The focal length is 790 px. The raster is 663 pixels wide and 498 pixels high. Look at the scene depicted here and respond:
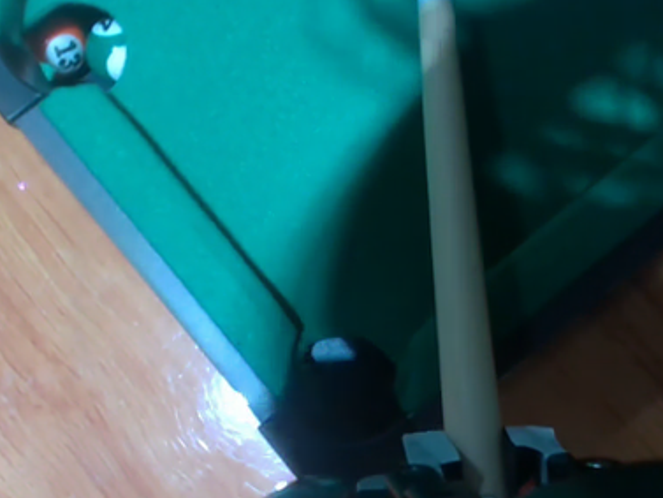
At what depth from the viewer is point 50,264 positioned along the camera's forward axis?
322mm

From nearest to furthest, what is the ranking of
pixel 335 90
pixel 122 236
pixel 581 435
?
1. pixel 122 236
2. pixel 335 90
3. pixel 581 435

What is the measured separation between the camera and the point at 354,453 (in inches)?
9.49

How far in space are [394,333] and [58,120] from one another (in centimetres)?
12.7

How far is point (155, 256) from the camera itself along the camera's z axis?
0.820ft

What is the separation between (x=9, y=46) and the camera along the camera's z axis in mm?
263

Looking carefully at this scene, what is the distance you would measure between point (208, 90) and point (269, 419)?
0.367ft

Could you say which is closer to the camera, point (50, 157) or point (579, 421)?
point (50, 157)

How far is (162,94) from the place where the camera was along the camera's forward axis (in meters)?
0.272

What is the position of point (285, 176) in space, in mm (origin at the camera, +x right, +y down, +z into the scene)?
(-15, -24, 269)

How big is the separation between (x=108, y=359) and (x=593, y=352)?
195 mm

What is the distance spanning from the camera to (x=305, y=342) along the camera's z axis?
0.860ft

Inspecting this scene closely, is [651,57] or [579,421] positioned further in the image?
[579,421]

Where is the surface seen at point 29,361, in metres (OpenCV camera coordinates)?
(-0.121, 0.045, 0.319)

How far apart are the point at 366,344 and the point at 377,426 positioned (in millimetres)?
30

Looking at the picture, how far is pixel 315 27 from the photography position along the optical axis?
0.898ft

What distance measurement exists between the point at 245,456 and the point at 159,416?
0.038m

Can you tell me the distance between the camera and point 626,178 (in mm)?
253

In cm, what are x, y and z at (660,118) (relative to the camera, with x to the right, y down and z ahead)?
(11.0, -4.4, 26.9)

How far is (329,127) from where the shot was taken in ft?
0.888

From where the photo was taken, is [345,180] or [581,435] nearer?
[345,180]

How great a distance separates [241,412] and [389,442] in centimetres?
9.3

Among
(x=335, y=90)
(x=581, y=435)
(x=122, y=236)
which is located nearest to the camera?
(x=122, y=236)
